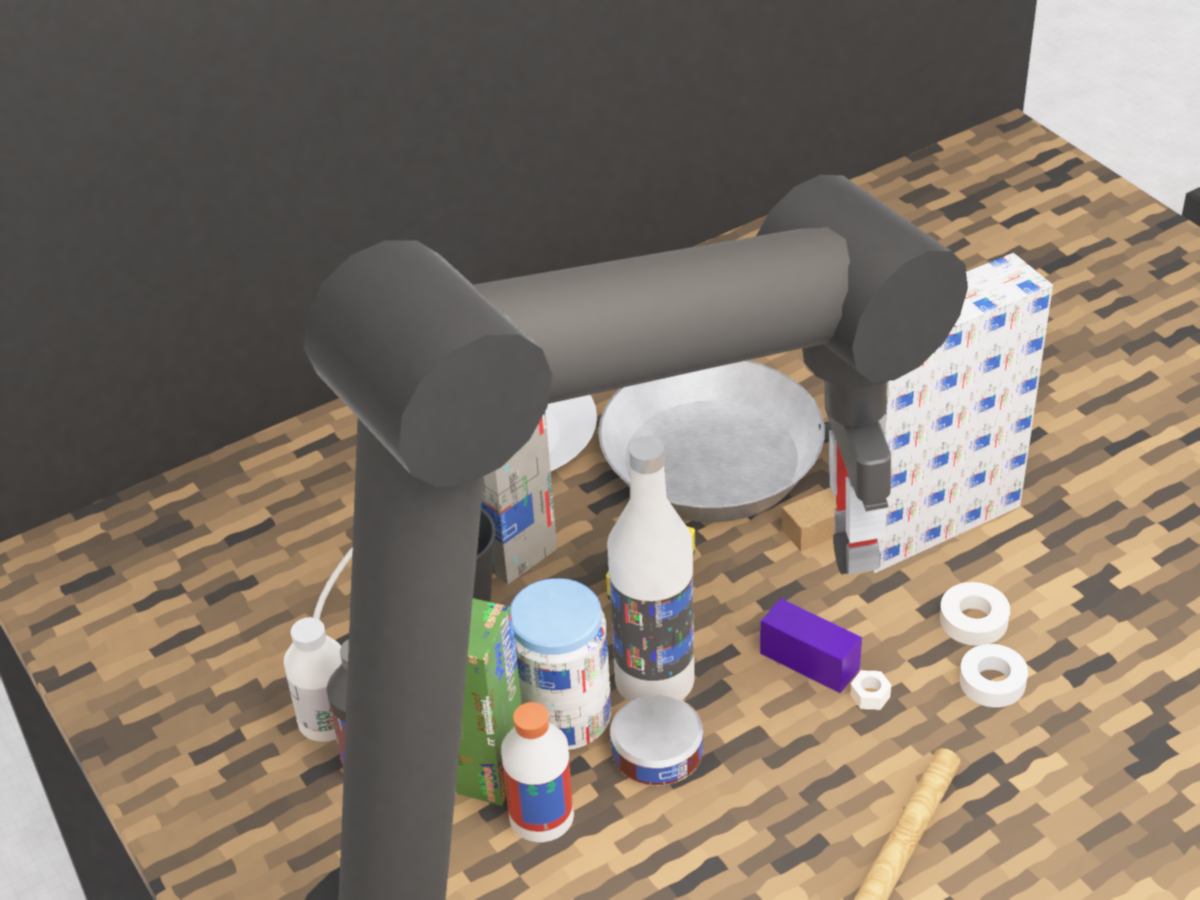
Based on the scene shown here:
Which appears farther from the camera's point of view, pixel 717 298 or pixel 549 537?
pixel 549 537

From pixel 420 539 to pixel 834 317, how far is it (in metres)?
0.332

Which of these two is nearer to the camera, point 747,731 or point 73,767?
point 747,731

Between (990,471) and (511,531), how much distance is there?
486mm

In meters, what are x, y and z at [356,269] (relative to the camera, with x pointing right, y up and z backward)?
(-0.147, 0.109, -1.160)

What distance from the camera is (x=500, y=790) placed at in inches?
68.25

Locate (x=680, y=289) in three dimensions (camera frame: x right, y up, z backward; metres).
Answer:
(0.052, 0.103, -1.240)

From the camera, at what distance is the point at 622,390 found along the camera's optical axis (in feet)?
6.889

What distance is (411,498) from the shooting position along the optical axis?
1.185 meters

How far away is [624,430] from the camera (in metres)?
2.095

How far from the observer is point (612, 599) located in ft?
5.774

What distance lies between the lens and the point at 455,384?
1.114 metres

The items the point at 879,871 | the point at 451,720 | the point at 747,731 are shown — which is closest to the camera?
the point at 451,720

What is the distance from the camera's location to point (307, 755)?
1.802 metres

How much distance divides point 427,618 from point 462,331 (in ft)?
0.743

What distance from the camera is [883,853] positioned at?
1.666 metres

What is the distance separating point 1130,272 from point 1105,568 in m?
0.497

